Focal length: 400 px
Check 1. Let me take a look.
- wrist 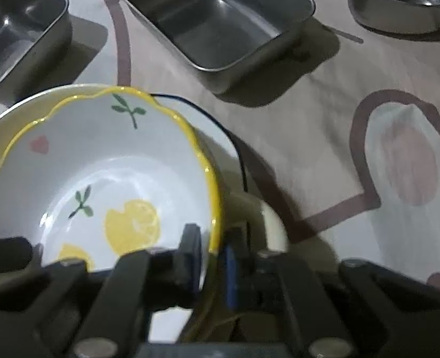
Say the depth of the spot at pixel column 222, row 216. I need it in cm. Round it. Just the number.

13

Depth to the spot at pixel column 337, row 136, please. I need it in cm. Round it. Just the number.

26

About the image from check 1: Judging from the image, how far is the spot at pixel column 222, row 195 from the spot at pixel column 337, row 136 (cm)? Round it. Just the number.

15

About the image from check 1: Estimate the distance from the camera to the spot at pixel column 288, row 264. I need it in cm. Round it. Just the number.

9

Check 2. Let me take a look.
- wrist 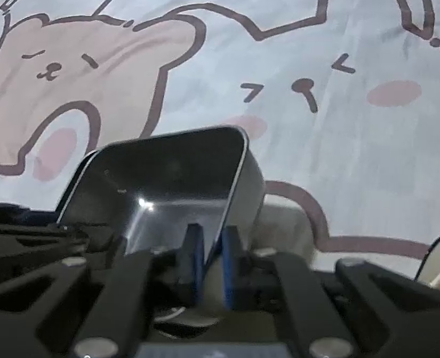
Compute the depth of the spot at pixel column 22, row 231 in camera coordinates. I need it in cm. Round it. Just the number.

17

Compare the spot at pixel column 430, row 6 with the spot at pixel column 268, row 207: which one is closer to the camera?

spot at pixel column 268, row 207

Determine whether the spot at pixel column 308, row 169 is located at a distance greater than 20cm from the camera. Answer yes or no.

yes

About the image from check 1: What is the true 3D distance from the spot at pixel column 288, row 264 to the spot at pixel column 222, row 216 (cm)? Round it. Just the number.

4

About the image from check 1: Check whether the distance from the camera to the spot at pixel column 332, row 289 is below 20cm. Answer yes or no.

yes

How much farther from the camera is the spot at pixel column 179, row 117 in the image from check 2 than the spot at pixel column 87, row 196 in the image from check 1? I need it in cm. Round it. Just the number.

15

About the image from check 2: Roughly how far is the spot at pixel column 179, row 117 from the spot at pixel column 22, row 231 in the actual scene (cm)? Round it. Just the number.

20

